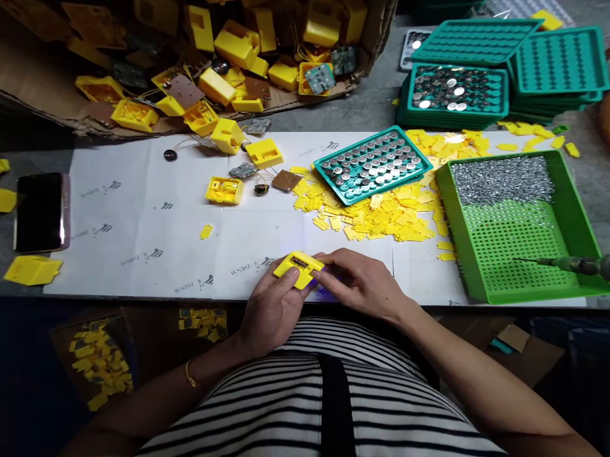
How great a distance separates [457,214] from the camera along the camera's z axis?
0.264m

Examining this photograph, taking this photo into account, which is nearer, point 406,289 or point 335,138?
point 406,289

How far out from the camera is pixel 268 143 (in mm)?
300

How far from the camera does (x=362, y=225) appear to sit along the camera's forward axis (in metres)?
0.291

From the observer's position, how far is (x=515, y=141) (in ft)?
1.000

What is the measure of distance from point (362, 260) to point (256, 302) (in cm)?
12.8

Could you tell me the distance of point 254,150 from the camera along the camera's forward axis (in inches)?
11.77

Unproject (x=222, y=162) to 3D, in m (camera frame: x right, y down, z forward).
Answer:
(-0.128, -0.137, 0.320)

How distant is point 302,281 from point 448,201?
0.240 meters

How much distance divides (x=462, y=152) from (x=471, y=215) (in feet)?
0.411

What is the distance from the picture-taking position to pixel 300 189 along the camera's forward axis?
30.6 cm

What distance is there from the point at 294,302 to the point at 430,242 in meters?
0.216

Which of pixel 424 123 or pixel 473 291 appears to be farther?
pixel 424 123

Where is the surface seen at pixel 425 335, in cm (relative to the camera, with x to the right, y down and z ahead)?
(12.5, 14.7, 21.3)

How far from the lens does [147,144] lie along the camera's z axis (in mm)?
329

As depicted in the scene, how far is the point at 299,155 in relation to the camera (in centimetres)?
31.6

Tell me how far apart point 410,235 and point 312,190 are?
16.3cm

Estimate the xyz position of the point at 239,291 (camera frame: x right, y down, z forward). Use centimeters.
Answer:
(-9.3, 11.8, 29.2)

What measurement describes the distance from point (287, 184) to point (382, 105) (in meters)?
0.227

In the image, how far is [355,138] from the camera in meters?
0.314

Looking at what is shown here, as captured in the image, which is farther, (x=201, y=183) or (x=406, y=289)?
(x=201, y=183)
